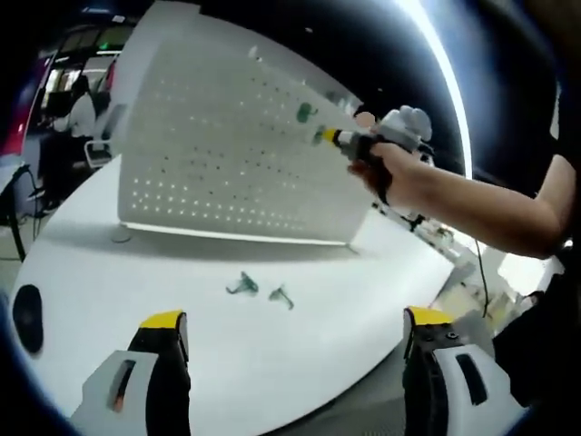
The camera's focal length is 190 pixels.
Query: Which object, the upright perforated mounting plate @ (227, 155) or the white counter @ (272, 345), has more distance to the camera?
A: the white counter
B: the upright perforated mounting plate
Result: B
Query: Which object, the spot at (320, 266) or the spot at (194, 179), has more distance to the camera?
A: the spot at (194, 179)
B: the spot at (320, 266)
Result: B
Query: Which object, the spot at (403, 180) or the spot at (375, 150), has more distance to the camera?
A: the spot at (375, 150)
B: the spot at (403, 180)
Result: A
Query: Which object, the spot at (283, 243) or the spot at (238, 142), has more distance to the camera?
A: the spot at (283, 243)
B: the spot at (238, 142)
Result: A
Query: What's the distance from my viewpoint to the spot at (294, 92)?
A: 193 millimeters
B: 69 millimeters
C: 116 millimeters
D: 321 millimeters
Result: D
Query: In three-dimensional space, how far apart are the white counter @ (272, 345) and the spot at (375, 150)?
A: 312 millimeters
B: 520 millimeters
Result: A
